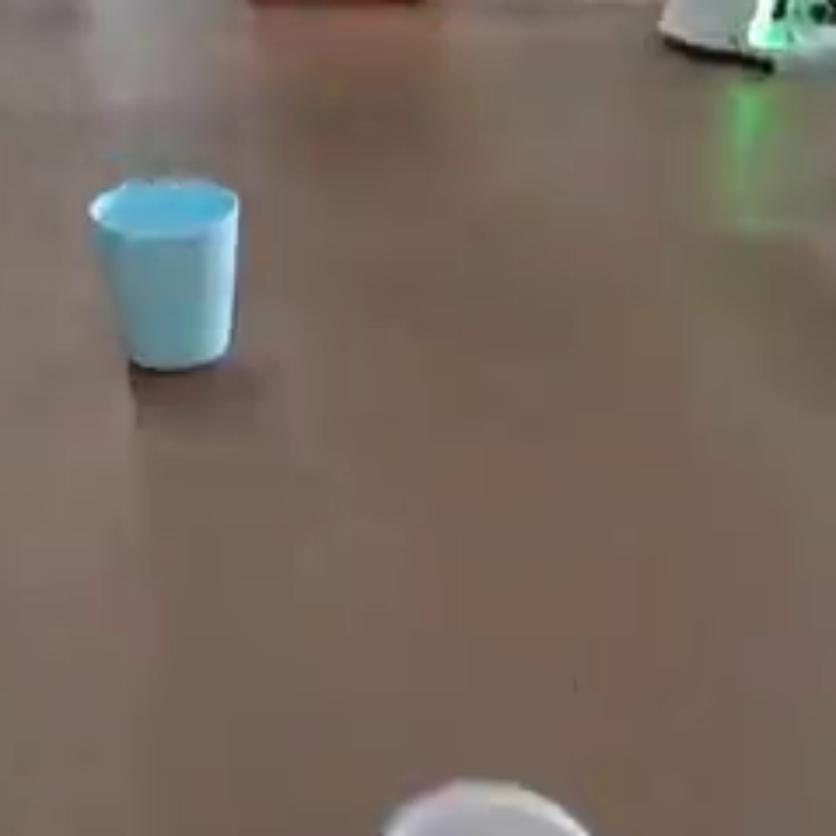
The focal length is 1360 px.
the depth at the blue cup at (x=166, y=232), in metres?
0.672
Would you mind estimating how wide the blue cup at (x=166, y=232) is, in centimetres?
6.4
